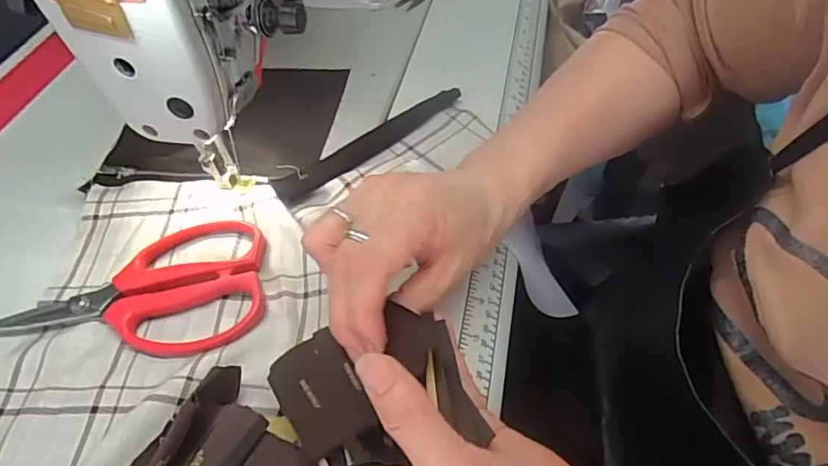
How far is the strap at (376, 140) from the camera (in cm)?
41.7
